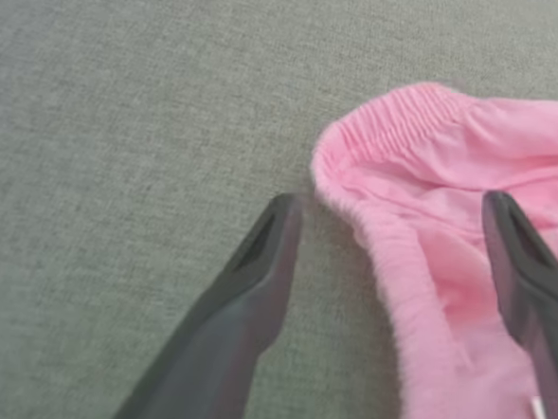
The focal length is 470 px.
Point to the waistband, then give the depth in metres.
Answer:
(384, 121), 0.140 metres

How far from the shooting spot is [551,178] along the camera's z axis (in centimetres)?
14.6

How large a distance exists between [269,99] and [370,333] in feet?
0.289

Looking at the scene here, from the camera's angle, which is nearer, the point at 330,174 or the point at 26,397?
the point at 26,397

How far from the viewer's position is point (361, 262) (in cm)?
14.0

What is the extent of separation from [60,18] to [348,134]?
0.113m

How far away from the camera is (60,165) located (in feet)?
0.480

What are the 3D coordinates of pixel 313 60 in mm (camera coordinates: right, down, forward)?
(13, -59, 179)

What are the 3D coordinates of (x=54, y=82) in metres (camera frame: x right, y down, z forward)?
(-0.071, -0.041, 0.160)

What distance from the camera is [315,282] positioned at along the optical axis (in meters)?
0.135

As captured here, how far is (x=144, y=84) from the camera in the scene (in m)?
0.163

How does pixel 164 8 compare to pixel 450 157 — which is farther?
pixel 164 8

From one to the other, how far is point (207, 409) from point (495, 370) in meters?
0.085

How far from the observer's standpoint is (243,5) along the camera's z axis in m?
0.190

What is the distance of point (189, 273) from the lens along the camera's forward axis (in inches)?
5.28

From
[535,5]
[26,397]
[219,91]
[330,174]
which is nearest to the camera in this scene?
[26,397]

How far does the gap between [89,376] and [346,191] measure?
0.264ft

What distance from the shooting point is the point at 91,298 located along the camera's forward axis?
130 mm
